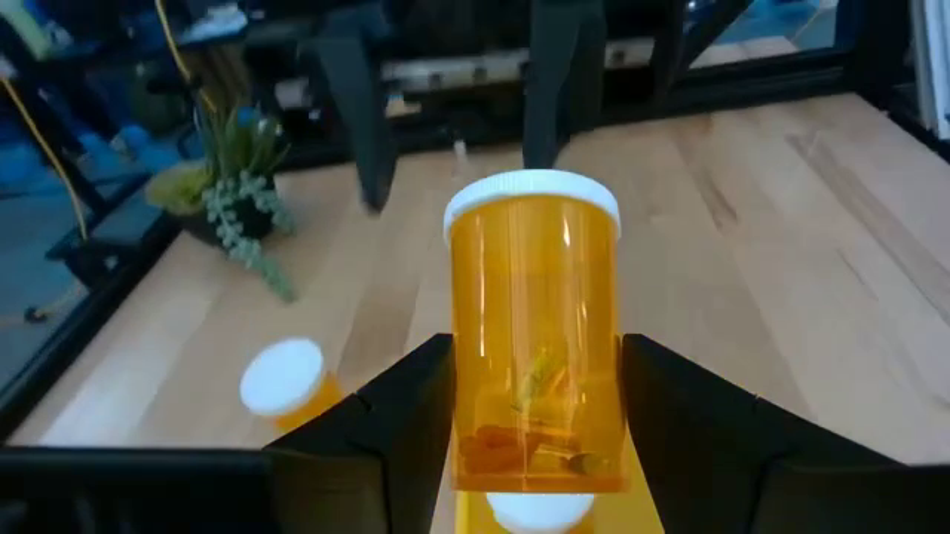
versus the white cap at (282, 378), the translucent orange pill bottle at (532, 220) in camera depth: closer
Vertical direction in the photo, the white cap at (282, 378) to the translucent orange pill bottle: up.
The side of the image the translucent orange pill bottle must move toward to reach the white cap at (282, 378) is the left.
